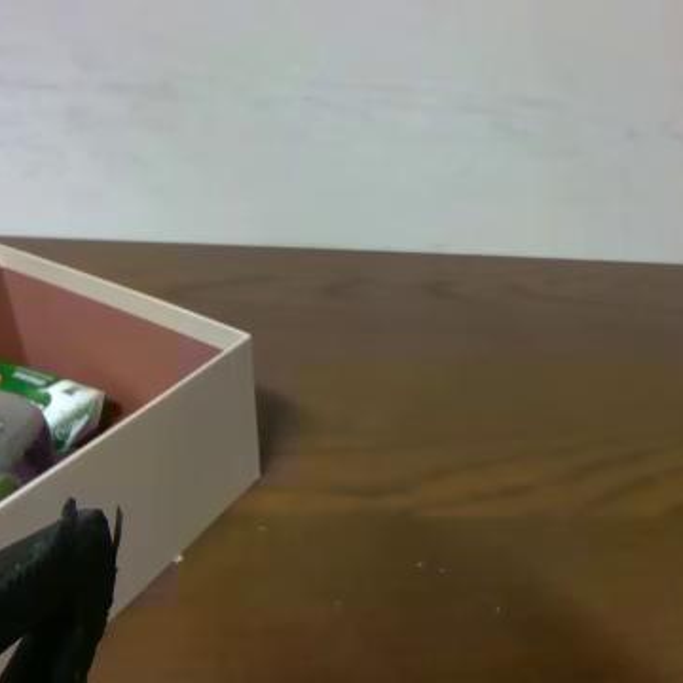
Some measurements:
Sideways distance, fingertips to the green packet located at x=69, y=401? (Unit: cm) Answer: Left 19.3 centimeters
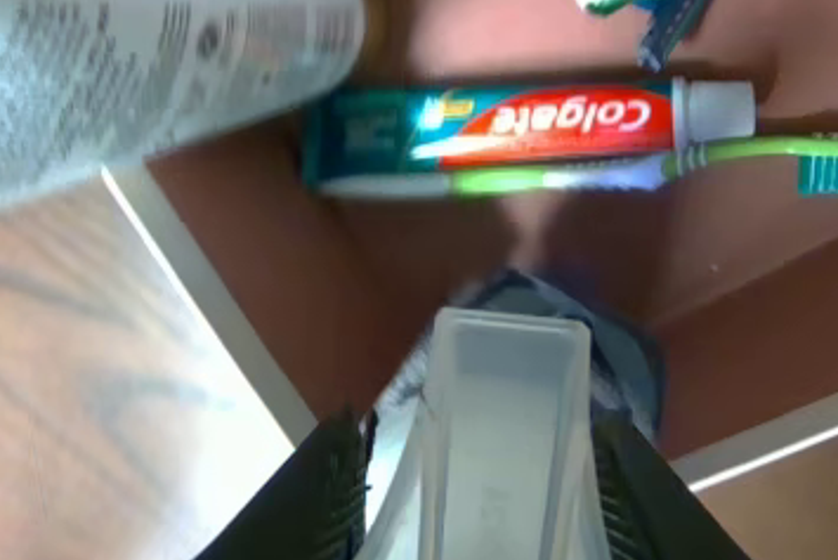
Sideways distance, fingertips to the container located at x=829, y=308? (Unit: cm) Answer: Right 9.8 centimeters
